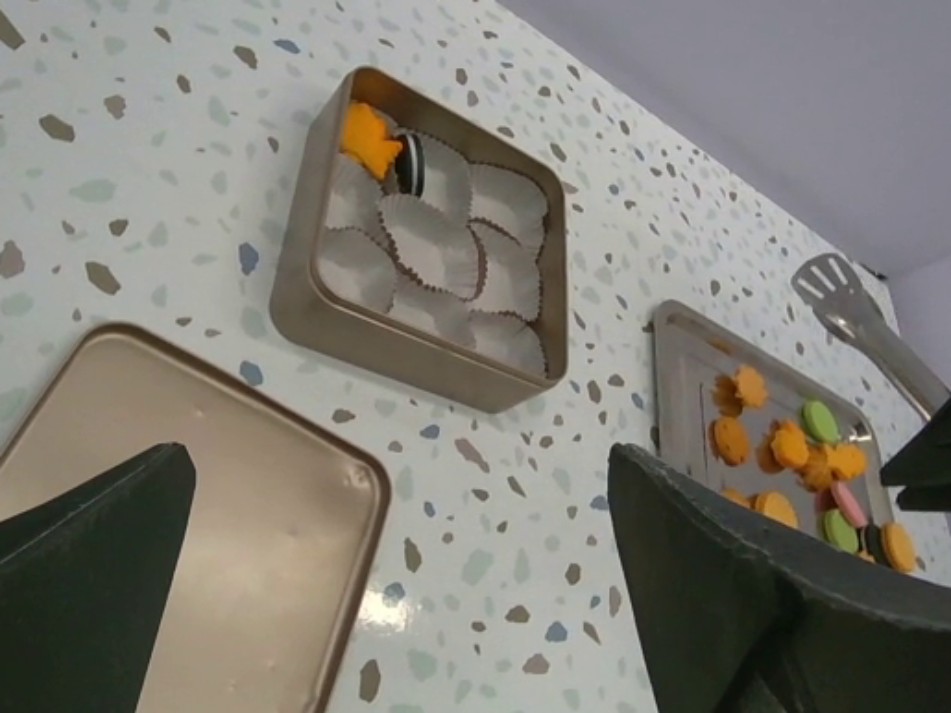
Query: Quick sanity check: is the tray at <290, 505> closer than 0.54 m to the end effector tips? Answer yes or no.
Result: yes
